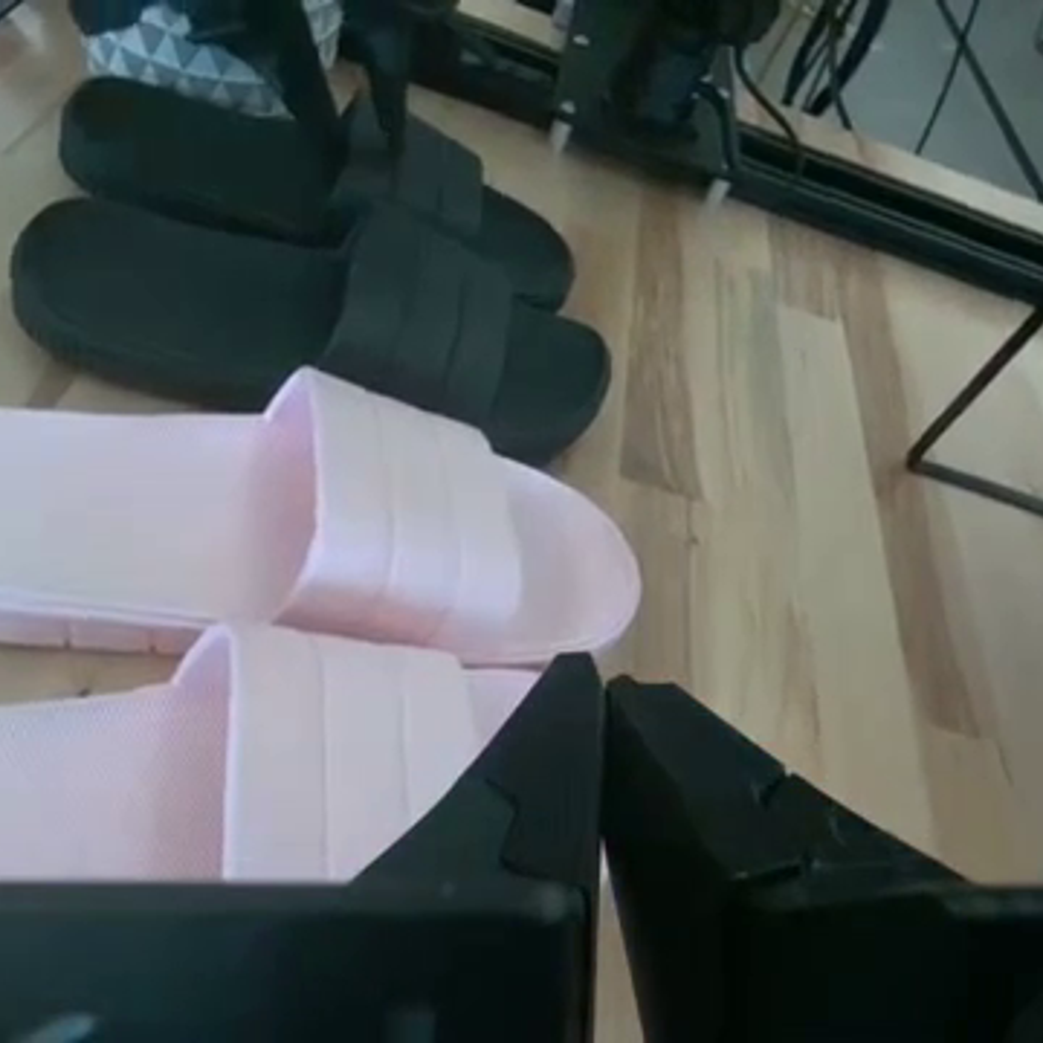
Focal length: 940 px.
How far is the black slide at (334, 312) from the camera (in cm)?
37.3
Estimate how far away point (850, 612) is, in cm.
40.4
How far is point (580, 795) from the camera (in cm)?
7.0
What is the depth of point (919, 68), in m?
3.444
